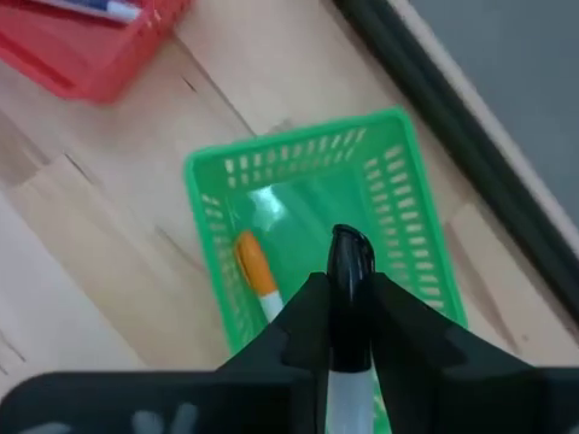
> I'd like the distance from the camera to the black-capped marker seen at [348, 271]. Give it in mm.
100 mm, roughly.
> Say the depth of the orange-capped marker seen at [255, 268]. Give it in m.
It's 0.22 m away.
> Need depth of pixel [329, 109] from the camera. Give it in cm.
It's roughly 25 cm from the lens.
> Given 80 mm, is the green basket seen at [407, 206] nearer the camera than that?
no
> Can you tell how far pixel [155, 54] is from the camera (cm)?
Looks like 23 cm.
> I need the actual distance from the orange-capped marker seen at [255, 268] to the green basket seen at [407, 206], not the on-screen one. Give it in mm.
Roughly 90 mm in a straight line.
